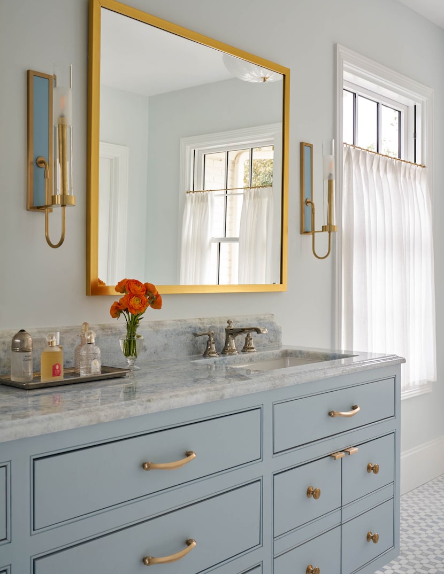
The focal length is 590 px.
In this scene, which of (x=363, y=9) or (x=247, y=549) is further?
(x=363, y=9)

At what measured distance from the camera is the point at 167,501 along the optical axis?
4.63 ft

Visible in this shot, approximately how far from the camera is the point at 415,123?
362cm

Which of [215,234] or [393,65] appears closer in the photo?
[215,234]

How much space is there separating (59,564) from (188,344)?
1.06 m

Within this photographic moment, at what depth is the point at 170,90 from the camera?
2109 mm

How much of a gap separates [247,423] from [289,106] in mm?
1534

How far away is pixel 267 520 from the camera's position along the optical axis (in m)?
1.70

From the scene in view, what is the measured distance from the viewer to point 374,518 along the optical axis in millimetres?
2174

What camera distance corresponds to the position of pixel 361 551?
2117 mm

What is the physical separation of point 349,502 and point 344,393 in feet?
1.28

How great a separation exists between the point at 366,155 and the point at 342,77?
446 millimetres

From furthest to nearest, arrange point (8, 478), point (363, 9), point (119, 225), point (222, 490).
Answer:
point (363, 9), point (119, 225), point (222, 490), point (8, 478)

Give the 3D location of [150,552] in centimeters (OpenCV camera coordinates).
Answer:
(-17, 62, 138)

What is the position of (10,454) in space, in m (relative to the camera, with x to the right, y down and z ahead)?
(-0.40, 0.32, 1.12)

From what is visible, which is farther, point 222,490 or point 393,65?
point 393,65

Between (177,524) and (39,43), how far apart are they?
1.41 metres

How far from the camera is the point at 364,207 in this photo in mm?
3092

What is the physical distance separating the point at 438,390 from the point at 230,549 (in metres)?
2.56

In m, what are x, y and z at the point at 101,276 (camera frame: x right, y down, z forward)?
(-0.39, -0.04, 1.91)

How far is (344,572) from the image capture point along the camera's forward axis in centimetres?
203

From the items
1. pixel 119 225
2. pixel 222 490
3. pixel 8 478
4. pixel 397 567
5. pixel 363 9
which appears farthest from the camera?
pixel 363 9

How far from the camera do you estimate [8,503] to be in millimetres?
1111
